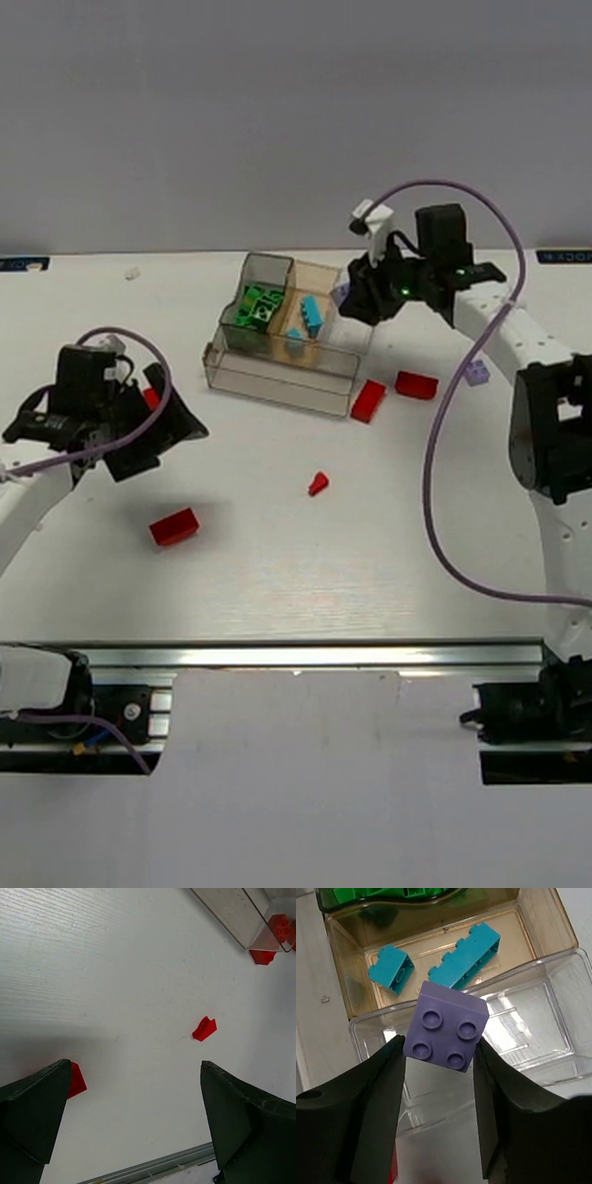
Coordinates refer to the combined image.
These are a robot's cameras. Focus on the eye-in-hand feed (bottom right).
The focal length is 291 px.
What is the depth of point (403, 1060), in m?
0.135
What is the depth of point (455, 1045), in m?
0.132
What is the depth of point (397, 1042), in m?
0.134
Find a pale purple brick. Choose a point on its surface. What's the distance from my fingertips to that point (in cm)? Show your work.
Where the fingertips would meet: pixel (439, 1042), depth ≈ 14.9 cm
Pale purple brick: pixel (445, 1024), depth ≈ 13.0 cm
Ahead = object depth - fingertip depth = 13.0 - 14.9 = -1.9 cm
Right of the fingertips ≈ 0.3 cm
Down from the fingertips ≈ -1.0 cm
Distance = √(ahead² + right² + down²) = √((-1.9)² + 0.3² + (-1.0)²) = 2.2 cm
